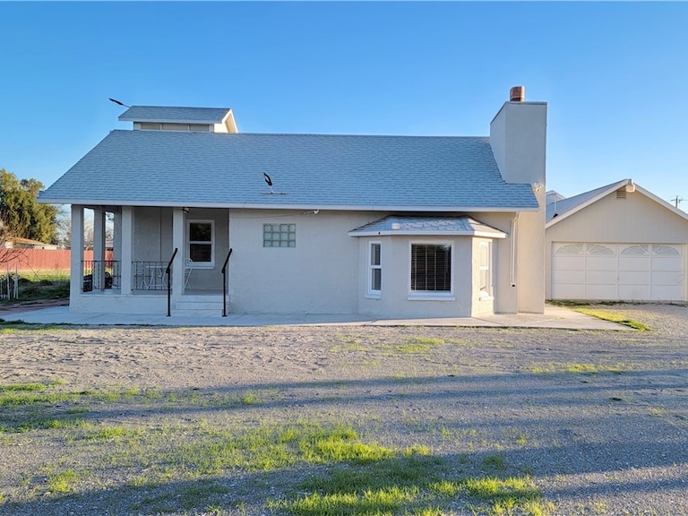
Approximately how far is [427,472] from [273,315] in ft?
34.6

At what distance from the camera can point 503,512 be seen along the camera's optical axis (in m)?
3.17

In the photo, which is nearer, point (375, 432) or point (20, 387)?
point (375, 432)

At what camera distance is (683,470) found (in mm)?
3753

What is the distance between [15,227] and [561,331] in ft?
82.8

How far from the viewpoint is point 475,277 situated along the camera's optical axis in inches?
524

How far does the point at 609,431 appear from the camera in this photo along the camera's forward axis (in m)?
4.64

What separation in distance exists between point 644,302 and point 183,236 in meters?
16.9

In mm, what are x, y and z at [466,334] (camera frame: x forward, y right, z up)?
(10707, 2757, -1719)

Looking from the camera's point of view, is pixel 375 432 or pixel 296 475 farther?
pixel 375 432

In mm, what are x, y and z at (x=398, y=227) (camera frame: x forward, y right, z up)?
(13054, 1487, 811)

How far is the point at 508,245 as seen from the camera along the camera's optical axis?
14.4 m

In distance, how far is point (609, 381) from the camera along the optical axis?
659 centimetres

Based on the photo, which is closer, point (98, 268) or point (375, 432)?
point (375, 432)

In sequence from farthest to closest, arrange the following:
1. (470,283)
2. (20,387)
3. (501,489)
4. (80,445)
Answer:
(470,283)
(20,387)
(80,445)
(501,489)

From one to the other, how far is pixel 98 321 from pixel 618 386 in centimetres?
1173

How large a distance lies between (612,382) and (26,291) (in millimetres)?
21541

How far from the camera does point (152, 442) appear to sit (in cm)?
452

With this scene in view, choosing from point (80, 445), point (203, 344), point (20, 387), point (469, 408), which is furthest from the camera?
point (203, 344)

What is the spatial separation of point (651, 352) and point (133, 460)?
8.80 meters

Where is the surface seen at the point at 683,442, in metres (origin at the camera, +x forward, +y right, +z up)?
(4.33, 3.20, -1.75)

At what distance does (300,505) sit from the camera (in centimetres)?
329

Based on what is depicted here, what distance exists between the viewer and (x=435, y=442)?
14.5 feet
